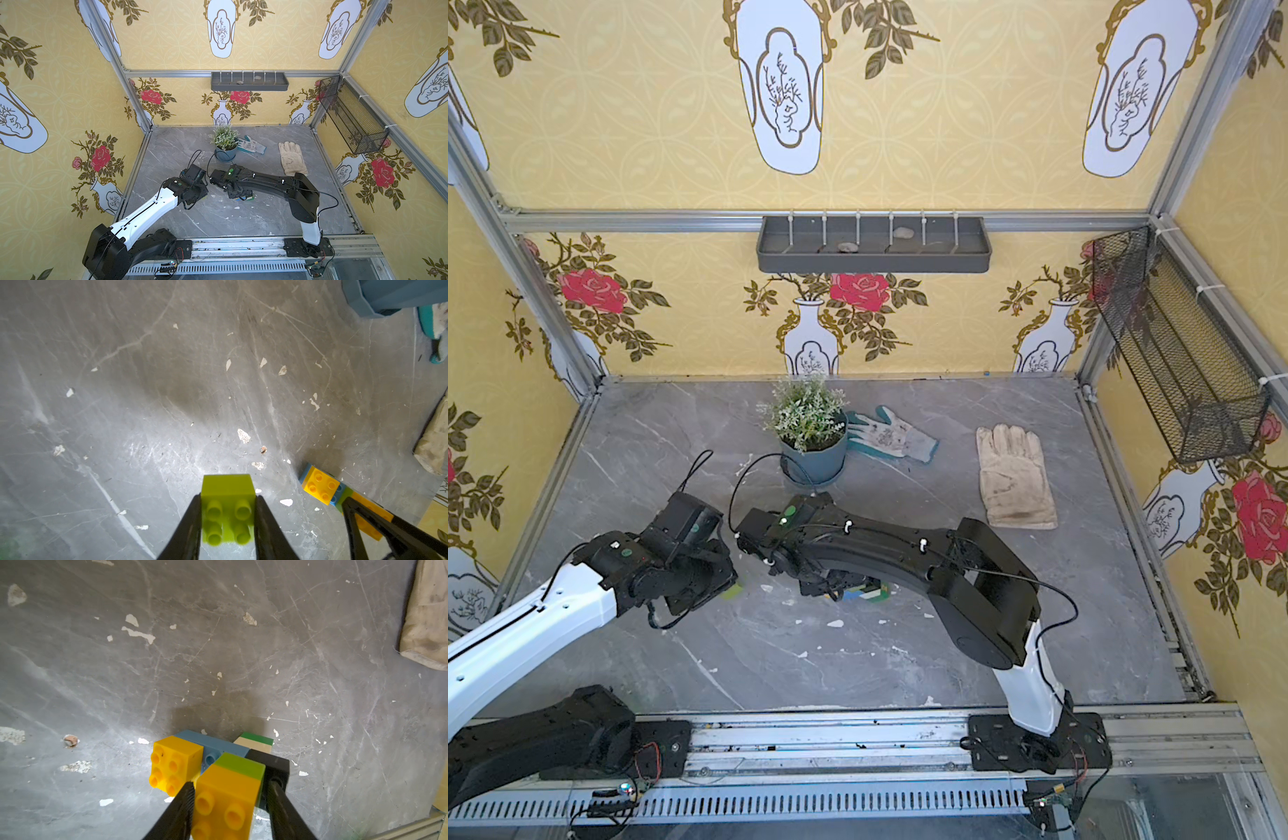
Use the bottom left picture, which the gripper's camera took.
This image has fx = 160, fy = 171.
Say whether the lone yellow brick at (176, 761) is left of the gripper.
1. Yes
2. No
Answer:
1
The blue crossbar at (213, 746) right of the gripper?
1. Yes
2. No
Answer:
2
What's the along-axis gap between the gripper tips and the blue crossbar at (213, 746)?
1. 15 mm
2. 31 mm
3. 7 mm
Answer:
2
